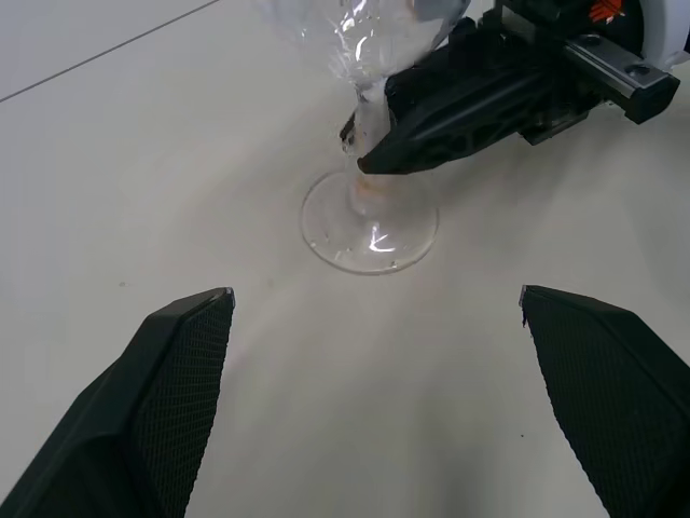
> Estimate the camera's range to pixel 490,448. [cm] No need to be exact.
15 centimeters
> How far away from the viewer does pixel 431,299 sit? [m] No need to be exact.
0.19 meters
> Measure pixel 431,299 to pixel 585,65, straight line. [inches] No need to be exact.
4 inches
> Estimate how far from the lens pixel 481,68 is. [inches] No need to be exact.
6 inches
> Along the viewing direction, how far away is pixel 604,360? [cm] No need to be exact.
7 centimeters
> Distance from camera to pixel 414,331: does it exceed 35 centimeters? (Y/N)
N
